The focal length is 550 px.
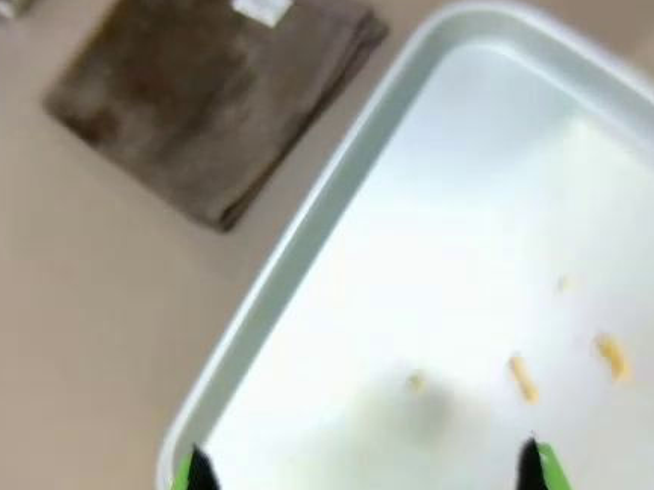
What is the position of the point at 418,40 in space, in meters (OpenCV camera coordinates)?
(0.050, -0.114, 0.290)

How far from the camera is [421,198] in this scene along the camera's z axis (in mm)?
304

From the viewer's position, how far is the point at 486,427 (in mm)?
284

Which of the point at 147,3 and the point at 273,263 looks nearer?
the point at 273,263

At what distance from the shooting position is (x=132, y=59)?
0.323 meters

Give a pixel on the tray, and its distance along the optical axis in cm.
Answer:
(315, 239), 29.7 cm

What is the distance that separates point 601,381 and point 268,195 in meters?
0.219

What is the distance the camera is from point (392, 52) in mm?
320

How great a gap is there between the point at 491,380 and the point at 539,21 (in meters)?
0.208

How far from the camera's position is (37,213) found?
32.8 cm

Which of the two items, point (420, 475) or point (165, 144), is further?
point (165, 144)

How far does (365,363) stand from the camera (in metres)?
0.294

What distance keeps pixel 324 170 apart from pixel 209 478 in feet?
0.697

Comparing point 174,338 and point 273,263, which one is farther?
point 174,338

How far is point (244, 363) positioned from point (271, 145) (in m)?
0.122

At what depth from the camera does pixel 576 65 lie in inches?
11.51

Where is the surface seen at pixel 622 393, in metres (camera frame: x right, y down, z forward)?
(0.171, 0.083, 0.279)

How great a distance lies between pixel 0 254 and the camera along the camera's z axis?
0.327 m
